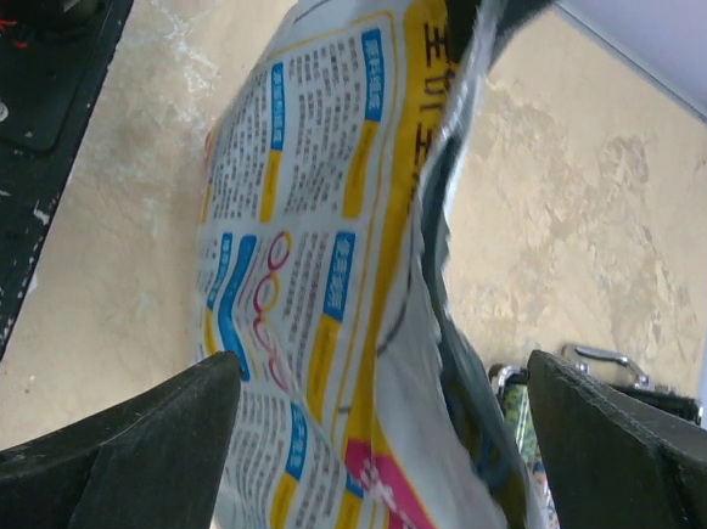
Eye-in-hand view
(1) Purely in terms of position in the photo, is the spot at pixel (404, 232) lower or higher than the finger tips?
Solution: The spot at pixel (404, 232) is higher in the photo.
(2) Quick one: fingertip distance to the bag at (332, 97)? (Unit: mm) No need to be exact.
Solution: Looks like 125 millimetres.
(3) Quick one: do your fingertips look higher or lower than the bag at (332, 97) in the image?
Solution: In the image, the fingertips appear lower than the bag at (332, 97).
